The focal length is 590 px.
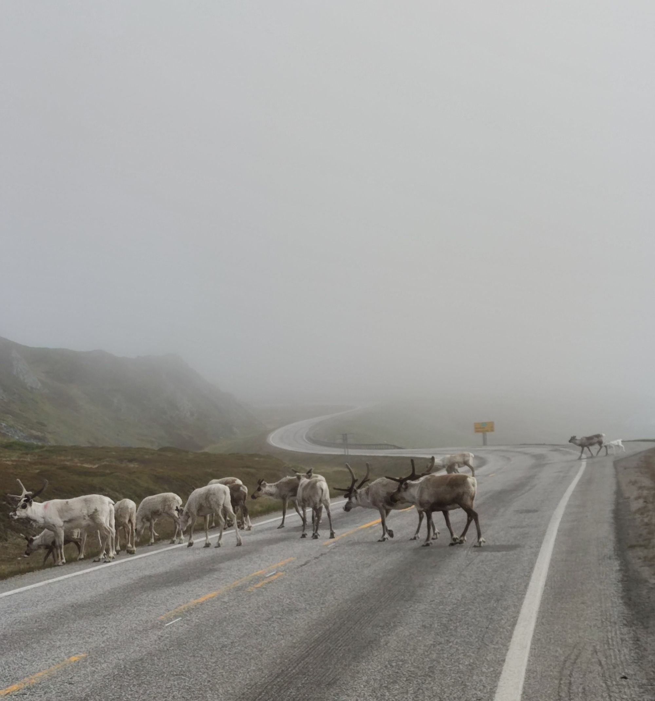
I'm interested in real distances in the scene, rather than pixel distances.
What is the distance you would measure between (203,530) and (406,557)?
10255mm

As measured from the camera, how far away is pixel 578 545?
14.7 m

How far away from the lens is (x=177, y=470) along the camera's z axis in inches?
1700

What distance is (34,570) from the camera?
51.7 feet

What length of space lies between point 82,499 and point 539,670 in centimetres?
1385

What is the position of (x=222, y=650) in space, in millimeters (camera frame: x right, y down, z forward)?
(-1446, 4120, 8117)

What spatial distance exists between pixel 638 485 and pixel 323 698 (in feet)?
81.4

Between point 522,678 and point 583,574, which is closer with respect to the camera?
point 522,678

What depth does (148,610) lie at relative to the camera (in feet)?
34.1

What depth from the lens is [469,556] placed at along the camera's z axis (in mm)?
13812

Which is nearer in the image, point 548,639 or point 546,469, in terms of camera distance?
point 548,639

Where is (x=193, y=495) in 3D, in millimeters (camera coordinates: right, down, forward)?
(-4254, 4570, 18703)

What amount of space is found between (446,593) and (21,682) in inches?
270

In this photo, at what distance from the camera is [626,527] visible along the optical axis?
17.0 m

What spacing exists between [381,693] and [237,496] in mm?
14943

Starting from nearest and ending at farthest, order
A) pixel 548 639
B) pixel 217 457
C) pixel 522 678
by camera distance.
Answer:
pixel 522 678, pixel 548 639, pixel 217 457

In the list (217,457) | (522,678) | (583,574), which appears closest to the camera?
(522,678)

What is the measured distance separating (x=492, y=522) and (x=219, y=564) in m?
9.00

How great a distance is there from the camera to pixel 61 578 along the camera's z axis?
46.1 feet

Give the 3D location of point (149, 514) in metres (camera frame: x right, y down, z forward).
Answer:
(-6.04, 5.55, 20.06)

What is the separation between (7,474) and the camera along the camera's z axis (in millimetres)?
30047

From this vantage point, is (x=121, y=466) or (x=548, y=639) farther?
(x=121, y=466)

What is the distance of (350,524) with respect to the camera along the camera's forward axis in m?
20.5
